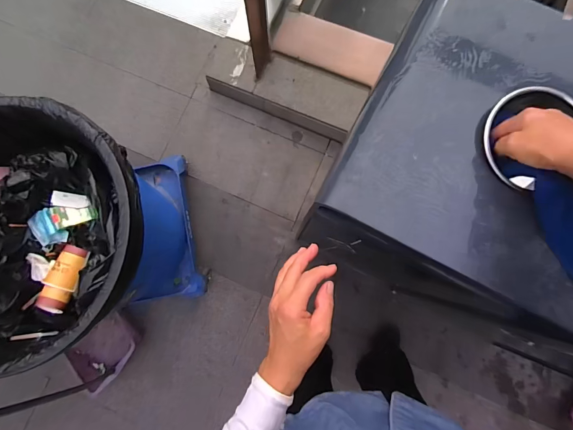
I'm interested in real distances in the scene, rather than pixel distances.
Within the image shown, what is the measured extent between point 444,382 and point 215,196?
1.08 m

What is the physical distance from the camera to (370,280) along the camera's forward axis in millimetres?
1218

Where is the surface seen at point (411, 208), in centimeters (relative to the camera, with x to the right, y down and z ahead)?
(14.7, -0.9, 40.0)

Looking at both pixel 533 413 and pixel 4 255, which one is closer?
pixel 4 255

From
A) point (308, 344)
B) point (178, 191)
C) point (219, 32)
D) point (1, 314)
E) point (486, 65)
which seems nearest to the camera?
point (308, 344)

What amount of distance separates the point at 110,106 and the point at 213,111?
392 millimetres

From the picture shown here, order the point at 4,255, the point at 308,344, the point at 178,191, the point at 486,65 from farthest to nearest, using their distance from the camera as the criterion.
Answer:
the point at 178,191 > the point at 4,255 > the point at 486,65 > the point at 308,344

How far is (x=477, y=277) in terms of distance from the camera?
1.281 feet

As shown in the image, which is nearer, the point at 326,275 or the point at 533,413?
the point at 326,275

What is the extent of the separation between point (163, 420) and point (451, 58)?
1422 millimetres

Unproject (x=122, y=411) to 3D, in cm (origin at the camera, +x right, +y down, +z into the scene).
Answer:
(-60.6, 72.0, 121.7)

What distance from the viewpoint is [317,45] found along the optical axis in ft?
4.16

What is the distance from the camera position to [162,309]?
120.3cm

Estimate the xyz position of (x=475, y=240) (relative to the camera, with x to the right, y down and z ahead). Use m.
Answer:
(0.217, 0.029, 0.394)

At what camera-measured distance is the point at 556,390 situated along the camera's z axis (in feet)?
3.97

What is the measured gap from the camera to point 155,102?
1292mm

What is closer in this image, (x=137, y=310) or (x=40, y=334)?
(x=40, y=334)

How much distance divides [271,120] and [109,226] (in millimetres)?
802

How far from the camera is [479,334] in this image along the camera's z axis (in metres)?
1.22

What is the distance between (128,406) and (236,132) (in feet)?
3.63

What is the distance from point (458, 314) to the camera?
4.035 feet

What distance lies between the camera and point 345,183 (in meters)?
0.41

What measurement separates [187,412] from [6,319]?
31.24 inches
